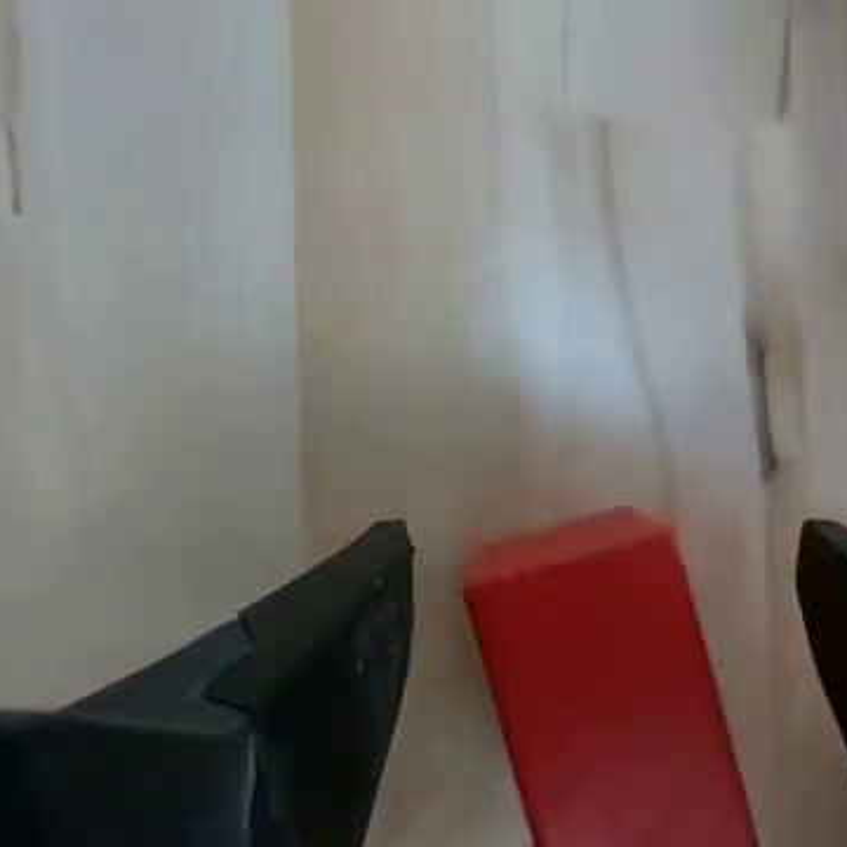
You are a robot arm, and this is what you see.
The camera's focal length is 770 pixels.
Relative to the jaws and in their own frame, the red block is 0.1 centimetres left, 1.2 centimetres down and 1.2 centimetres back.
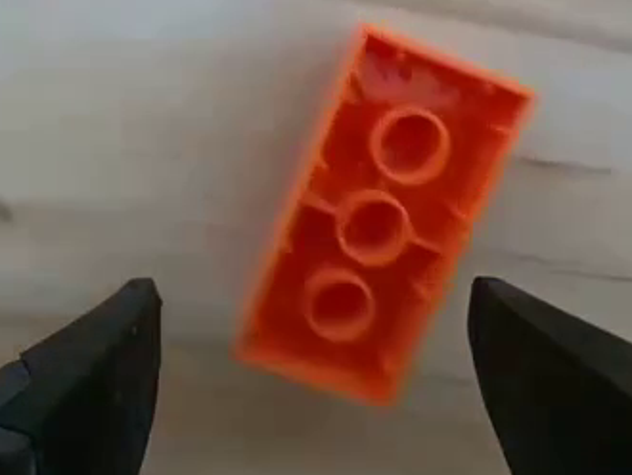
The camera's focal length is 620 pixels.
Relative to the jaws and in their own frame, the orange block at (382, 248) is 1.3 centimetres right, 0.9 centimetres up and 0.7 centimetres forward.
